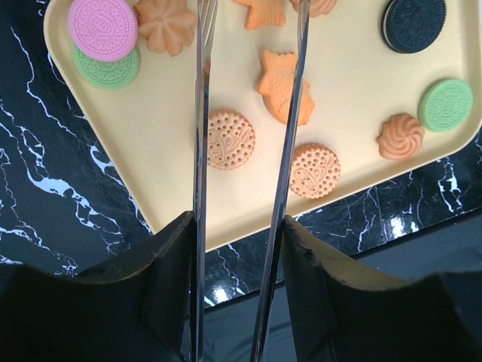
If the robot turns its camera a little to the left, does the black round cookie at (412, 23) move toward the middle of the view? Answer in JSON. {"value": "no"}
If this picture were projected onto a translucent screen, which side would the orange cookie at (315, 167) be on for someone watching from behind it: left or right? Answer in JSON. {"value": "left"}
To centre the black round cookie at (412, 23) by extending the frame, which side should I extend, right or left? Answer in JSON. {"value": "right"}
